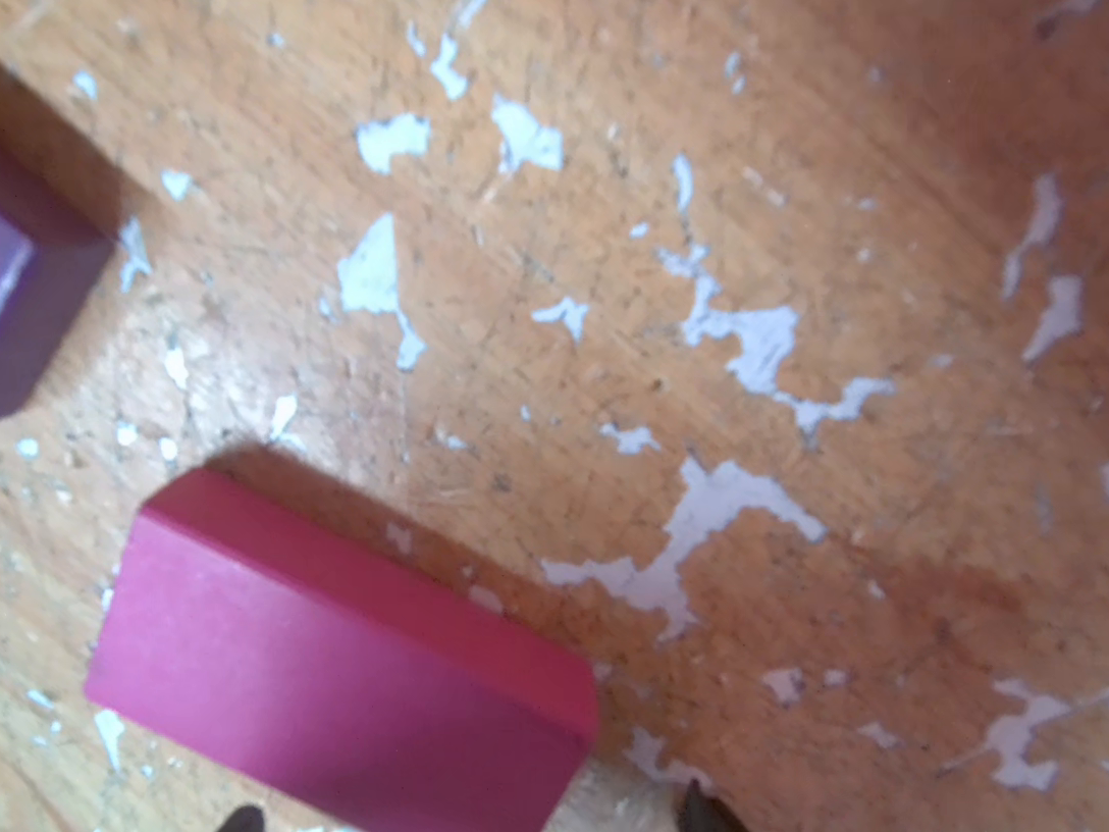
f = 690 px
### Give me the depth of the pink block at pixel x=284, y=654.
8.4 cm

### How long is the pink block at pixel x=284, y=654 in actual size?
6.0 cm

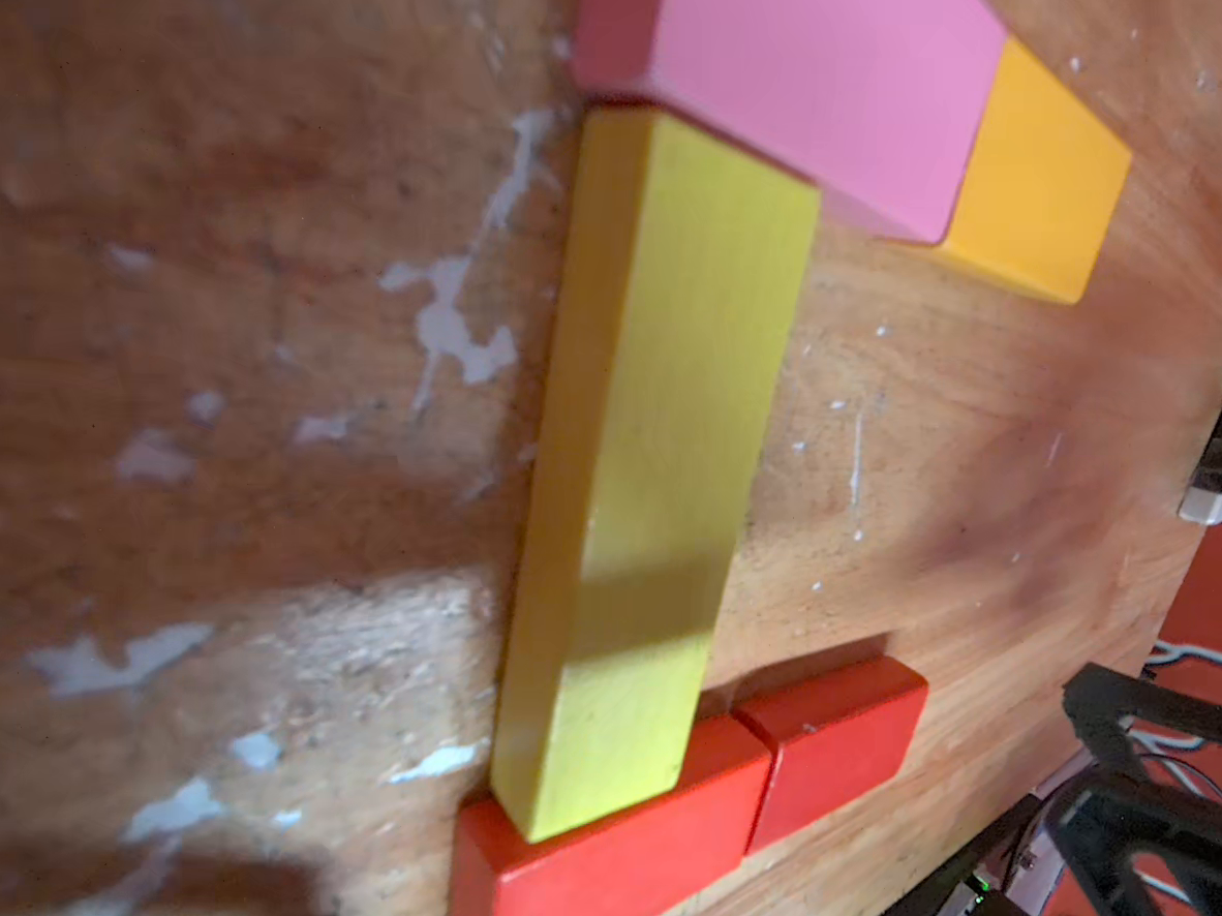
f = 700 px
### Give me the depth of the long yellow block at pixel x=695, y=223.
7.9 cm

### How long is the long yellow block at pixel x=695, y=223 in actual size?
8.8 cm

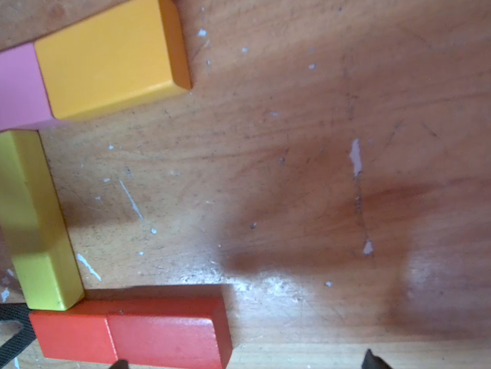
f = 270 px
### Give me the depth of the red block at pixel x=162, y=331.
13.1 cm

